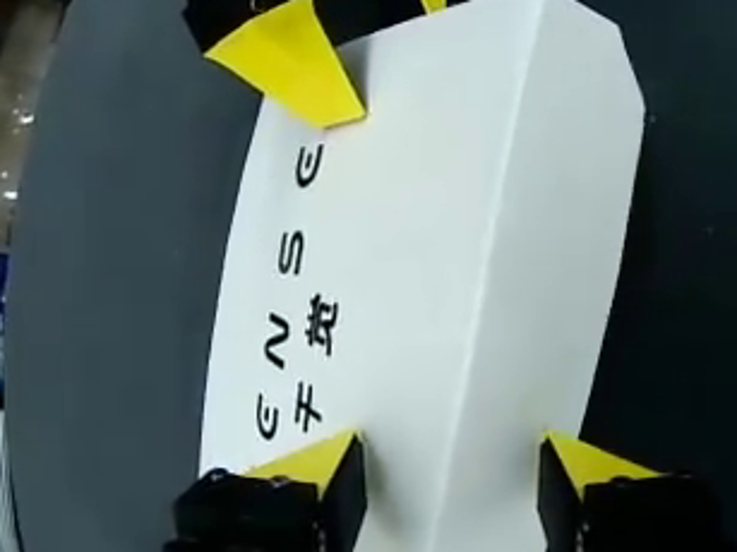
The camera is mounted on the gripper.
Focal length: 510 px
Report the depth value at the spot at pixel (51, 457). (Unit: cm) 39.8 cm
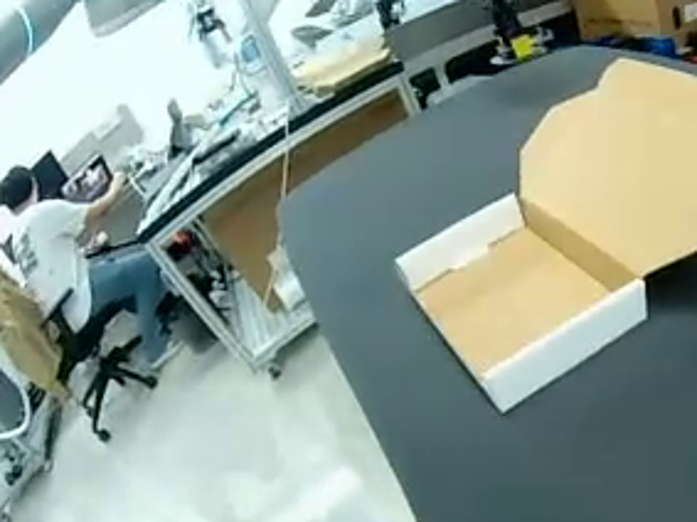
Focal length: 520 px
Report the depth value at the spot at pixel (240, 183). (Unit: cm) 172.6 cm
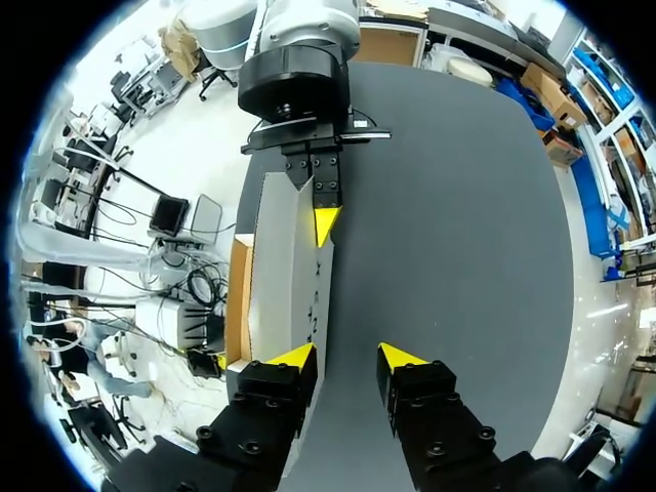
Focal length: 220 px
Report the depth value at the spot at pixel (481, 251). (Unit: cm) 29.8 cm
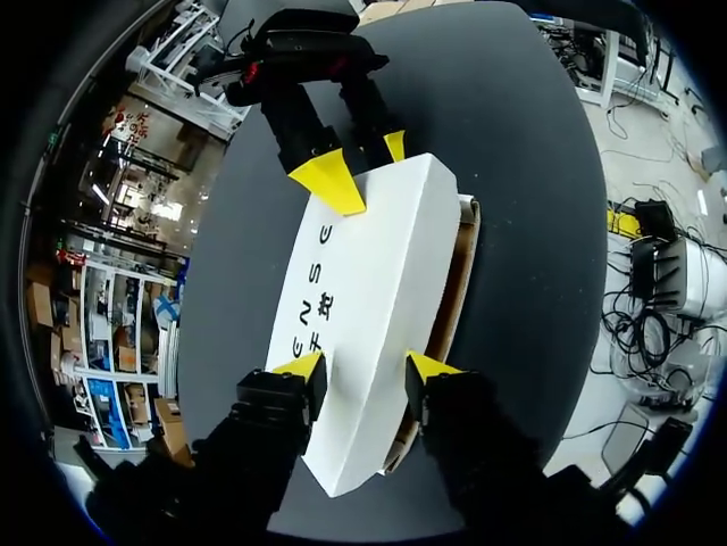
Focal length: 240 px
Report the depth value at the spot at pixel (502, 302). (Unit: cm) 14.6 cm
